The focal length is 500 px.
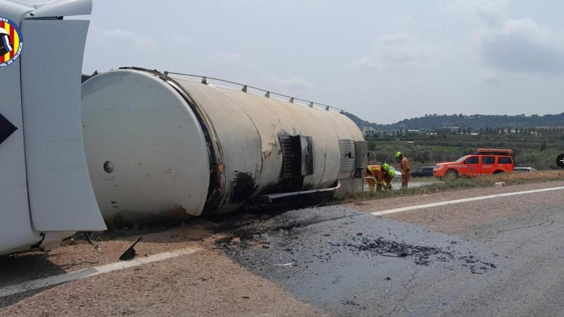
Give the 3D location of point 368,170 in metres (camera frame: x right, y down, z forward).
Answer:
(2.63, 0.36, 15.25)

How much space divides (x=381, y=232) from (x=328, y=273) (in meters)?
2.14

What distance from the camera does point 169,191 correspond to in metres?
6.86

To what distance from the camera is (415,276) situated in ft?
17.6

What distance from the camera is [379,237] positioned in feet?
22.9

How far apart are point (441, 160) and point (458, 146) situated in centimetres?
1769

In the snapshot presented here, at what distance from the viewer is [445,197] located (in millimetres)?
11102

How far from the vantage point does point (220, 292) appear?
4.62m

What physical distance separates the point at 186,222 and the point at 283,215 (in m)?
1.71

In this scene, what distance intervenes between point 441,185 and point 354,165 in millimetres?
2718

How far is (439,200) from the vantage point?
10531 millimetres

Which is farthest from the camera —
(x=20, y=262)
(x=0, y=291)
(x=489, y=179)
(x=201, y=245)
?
(x=489, y=179)

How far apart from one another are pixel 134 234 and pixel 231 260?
5.63ft

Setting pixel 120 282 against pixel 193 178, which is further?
pixel 193 178

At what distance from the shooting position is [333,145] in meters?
11.1

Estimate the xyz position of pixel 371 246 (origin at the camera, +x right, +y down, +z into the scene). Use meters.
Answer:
(1.16, 1.15, 6.52)

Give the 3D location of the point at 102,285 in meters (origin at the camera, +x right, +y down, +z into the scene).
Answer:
(-1.64, 1.16, 4.60)

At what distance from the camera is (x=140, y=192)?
6941 millimetres

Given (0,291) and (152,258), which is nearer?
(0,291)

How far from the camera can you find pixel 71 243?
5984 millimetres

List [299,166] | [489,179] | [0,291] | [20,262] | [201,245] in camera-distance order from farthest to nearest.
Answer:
[489,179]
[299,166]
[201,245]
[20,262]
[0,291]

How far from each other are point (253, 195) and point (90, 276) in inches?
142

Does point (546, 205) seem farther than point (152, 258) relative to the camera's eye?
Yes
